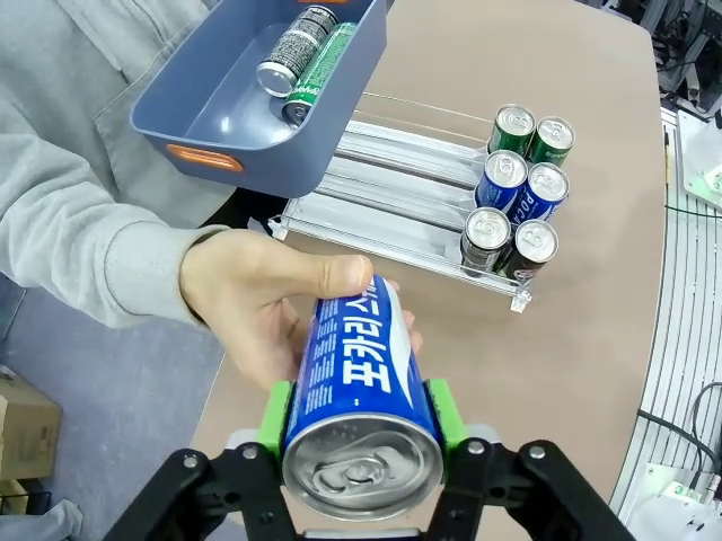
line length the black can @ column 296, row 47 to the spot at column 226, row 300 (cm) = 30
sensor-to-dispenser @ column 384, row 186 distance (cm) = 60
camera depth of the blue plastic bin @ column 227, row 107 (cm) = 41
the spot at column 226, row 300 z-depth (cm) = 21
the black can @ column 296, row 47 depth from viewpoint (cm) = 37
the spot at column 694, row 404 camera depth (cm) = 56
front-most of the spot at column 148, row 354, the spot at column 372, row 98 = spot at column 372, row 98
camera-nearest of the spot at column 93, row 346 and the spot at column 493, row 167 = spot at column 493, row 167
